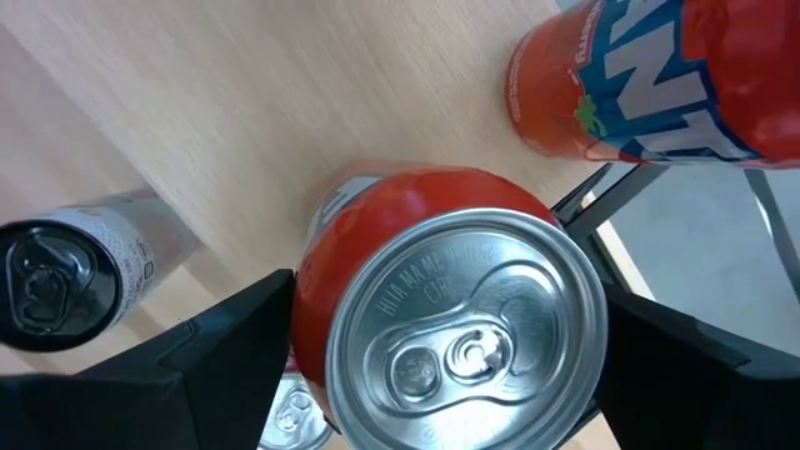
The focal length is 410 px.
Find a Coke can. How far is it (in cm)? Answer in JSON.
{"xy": [451, 320], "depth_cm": 8.1}
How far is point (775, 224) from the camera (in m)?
1.529
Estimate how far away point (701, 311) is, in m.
1.522
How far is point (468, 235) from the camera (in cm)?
7.9
